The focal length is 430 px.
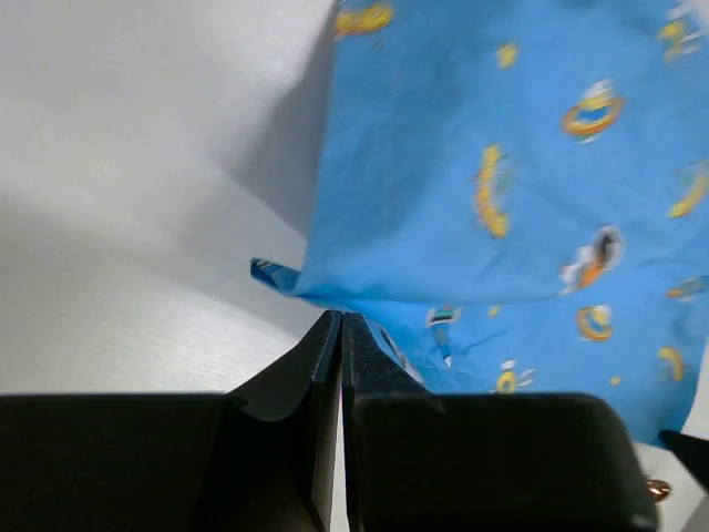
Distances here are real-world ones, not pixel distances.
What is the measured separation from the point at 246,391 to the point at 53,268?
162 mm

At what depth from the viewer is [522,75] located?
0.251 m

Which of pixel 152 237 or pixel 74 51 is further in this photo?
pixel 152 237

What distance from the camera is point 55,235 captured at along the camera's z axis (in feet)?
0.617

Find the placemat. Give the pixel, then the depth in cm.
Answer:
[487, 165], 25.4 cm

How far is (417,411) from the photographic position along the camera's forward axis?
33 millimetres

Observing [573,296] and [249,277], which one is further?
[573,296]

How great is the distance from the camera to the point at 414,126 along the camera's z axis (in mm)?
226

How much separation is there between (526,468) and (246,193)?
0.682 feet

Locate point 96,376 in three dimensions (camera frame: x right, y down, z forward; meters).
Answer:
(-0.130, 0.052, 0.214)

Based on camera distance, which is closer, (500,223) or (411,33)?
(411,33)

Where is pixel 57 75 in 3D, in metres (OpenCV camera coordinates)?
(-0.120, -0.078, 0.171)

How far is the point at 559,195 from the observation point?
0.954ft

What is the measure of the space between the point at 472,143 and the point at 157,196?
0.550 ft

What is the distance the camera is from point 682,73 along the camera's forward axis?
318 millimetres

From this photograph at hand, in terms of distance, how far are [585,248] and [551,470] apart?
328mm

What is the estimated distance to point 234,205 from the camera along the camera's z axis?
0.218 m

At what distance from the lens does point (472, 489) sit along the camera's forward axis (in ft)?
0.096
